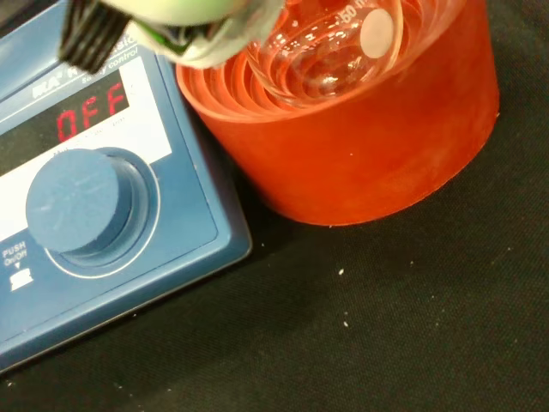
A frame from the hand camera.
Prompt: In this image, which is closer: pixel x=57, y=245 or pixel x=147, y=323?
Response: Pixel x=57, y=245.

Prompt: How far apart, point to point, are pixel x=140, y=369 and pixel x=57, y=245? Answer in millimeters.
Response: 47 millimetres.

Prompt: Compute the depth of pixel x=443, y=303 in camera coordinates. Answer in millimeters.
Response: 138 millimetres.

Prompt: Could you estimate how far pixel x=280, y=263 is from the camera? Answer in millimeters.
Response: 166 millimetres.

